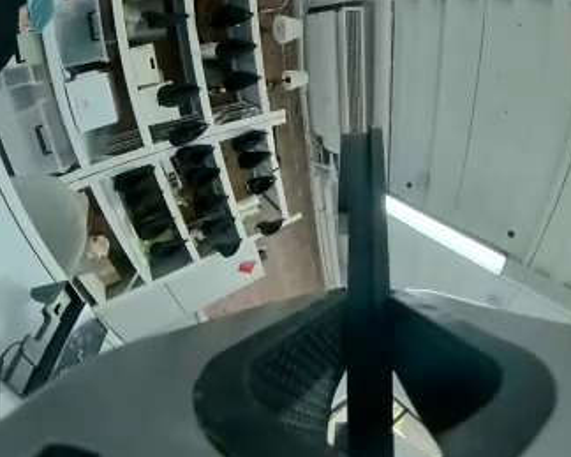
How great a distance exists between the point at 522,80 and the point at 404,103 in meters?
1.08

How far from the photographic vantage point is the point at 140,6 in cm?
128.4

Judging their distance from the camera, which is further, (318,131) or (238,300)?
(238,300)

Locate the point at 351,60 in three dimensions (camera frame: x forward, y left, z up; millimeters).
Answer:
(1961, -518, 1453)

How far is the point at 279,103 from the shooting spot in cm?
275.2

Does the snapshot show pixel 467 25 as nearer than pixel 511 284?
Yes

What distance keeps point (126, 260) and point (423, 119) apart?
3.00 meters

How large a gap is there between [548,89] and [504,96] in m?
0.31

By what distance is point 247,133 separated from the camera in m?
2.04

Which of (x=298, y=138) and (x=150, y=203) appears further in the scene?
(x=298, y=138)

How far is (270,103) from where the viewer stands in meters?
2.71

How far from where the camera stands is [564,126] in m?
0.93

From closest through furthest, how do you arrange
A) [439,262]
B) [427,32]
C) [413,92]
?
1. [427,32]
2. [413,92]
3. [439,262]

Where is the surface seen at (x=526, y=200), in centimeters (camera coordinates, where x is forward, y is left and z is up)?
(139.6, -167.9, 10.5)

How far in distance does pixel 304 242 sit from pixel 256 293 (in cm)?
103.4

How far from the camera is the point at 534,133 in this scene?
1.13 metres

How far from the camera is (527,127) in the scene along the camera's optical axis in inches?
45.43

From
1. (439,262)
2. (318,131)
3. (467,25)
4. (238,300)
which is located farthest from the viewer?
(238,300)

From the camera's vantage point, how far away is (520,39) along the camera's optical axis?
902mm

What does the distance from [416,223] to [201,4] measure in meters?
2.49

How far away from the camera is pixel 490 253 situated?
148.3 cm

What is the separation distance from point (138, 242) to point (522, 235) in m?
3.05

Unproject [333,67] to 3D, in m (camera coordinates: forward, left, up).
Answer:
(2.147, -0.390, 1.481)
